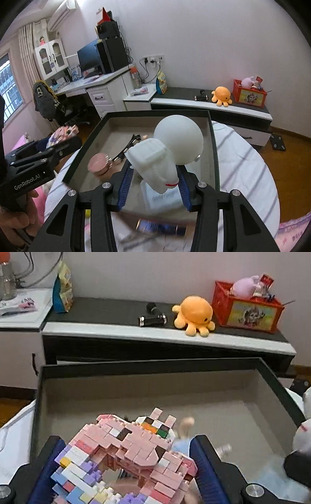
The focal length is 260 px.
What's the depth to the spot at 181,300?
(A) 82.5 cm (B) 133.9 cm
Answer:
B
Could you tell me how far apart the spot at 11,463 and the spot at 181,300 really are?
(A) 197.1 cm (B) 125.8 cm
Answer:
B
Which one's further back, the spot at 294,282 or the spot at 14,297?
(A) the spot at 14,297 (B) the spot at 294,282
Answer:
B
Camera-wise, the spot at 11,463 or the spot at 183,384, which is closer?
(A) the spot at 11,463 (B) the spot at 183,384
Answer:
A
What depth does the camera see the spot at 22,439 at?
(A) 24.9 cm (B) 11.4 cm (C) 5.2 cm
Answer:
A
